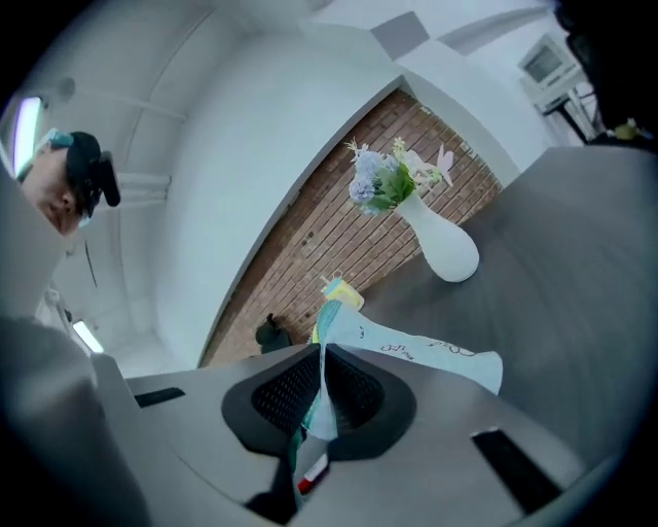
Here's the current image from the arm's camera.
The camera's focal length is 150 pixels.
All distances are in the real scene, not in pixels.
distance from the spot at (233, 269) to the spot at (196, 347) is roughly 1727 millimeters
The spot at (240, 200) appears at a camera distance of 890 millimeters.
Comparing the spot at (196, 347) with the spot at (375, 172), the object at greater depth is the spot at (196, 347).
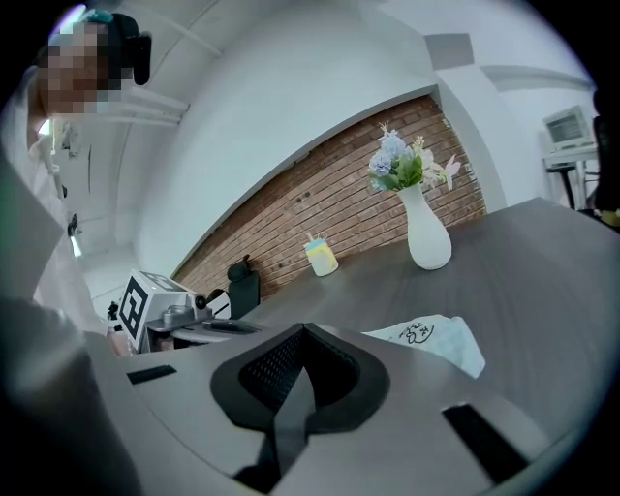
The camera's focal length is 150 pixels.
distance from the spot at (323, 181) to the spot at (200, 256) is roughly 1574 millimeters
The spot at (200, 256) appears at a camera distance of 1502 millimeters.
Comparing the spot at (289, 224) with the spot at (427, 268), the object at greater depth is the spot at (289, 224).
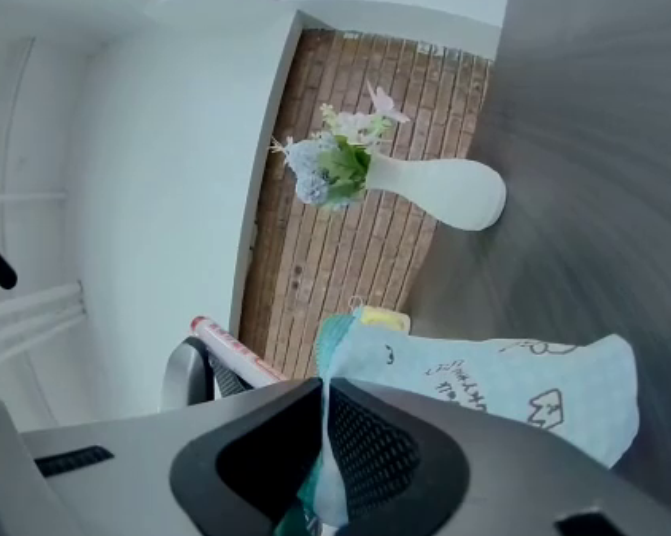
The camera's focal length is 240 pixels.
distance from the spot at (266, 393) to the spot at (527, 213) is roughly 315 millimeters
The spot at (527, 213) appears at a camera distance of 237 millimeters.
Comparing the spot at (363, 134) with the spot at (259, 134), the object at greater depth is the spot at (259, 134).
